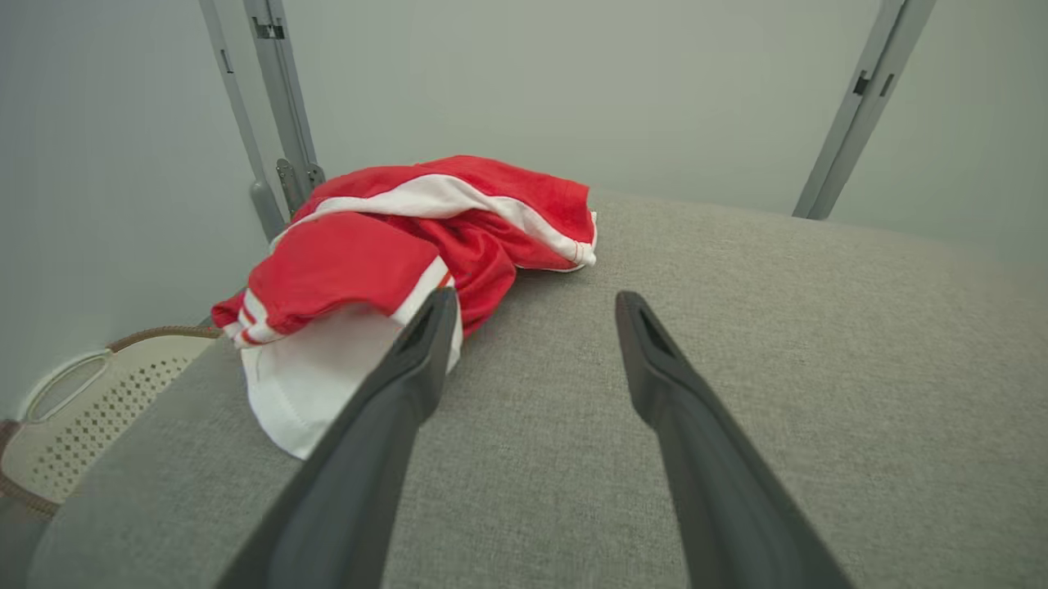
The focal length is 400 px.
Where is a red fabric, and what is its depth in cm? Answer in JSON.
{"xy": [350, 256], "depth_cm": 18.9}
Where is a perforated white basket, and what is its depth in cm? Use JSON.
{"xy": [100, 391], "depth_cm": 51.6}
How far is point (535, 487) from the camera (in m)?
0.18
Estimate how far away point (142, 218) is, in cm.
54.0
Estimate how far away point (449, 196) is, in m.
0.24
